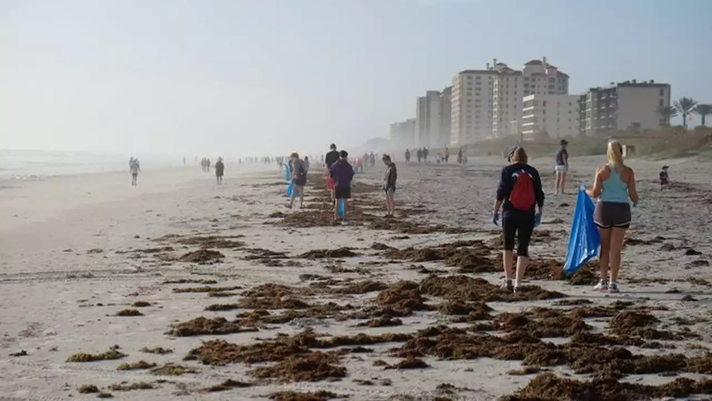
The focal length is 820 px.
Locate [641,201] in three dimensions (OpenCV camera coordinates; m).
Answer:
(7.77, 0.04, 22.47)

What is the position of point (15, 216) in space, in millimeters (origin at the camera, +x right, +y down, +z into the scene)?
(-10560, 492, 25609)

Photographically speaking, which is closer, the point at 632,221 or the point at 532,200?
the point at 532,200

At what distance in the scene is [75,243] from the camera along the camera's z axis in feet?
53.3

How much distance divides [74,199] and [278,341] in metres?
31.4

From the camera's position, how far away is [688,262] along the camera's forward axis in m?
10.8

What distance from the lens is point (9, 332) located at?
24.3 ft

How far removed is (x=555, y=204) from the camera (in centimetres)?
2170

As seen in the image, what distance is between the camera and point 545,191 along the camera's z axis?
27969mm

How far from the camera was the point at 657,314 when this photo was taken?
7.47 metres

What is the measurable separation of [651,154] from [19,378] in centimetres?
6138

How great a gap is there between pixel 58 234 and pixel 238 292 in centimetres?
1058

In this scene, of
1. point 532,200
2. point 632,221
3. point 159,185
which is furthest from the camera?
point 159,185

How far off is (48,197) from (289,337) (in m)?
33.6

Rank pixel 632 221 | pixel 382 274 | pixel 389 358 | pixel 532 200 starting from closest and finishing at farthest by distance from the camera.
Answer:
pixel 389 358 < pixel 532 200 < pixel 382 274 < pixel 632 221

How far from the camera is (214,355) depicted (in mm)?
6234

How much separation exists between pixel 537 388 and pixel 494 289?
13.3 feet

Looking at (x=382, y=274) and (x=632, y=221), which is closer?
(x=382, y=274)

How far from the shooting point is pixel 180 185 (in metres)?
49.8

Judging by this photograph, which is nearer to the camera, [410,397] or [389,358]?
[410,397]

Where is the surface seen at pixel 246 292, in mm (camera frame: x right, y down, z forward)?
(-1270, 1058, 9539)

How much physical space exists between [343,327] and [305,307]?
3.63ft

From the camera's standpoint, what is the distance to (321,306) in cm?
844
